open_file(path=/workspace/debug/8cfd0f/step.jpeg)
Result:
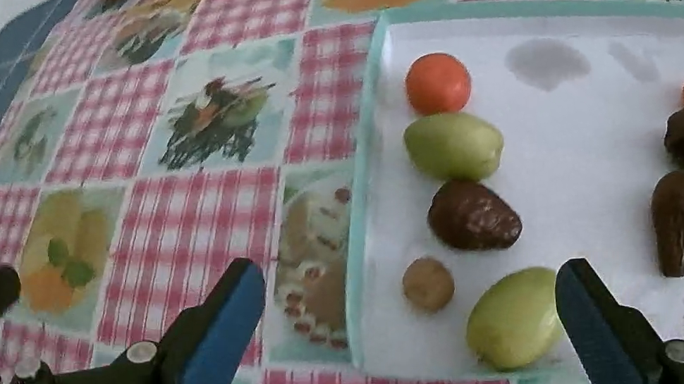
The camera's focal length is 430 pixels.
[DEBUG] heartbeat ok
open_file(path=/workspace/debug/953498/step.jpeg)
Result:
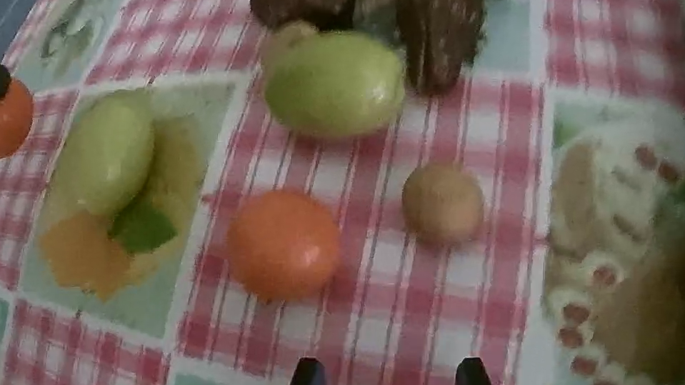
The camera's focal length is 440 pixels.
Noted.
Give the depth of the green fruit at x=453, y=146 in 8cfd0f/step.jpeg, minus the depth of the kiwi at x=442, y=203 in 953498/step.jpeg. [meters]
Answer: 0.089 m.
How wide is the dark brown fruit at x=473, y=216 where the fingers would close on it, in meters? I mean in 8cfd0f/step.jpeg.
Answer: 0.044 m.
